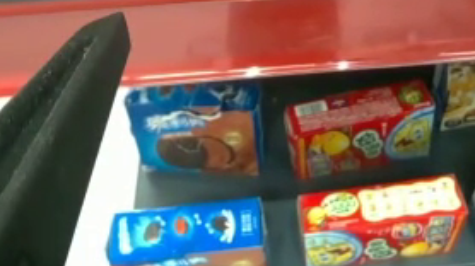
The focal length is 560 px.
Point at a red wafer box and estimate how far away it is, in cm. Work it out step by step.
Pixel: (356, 130)
Edges: (290, 142), (433, 117)
Size in pixels = √((433 − 290)² + (142 − 117)²) = 145 px
Actual size ≈ 12.2 cm
Distance from the camera = focal length × actual size / size in pixels = 560 × 12.2 / 145 = 47.1 cm
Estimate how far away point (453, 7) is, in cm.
21.0
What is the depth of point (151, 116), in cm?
46.2
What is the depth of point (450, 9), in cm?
21.1
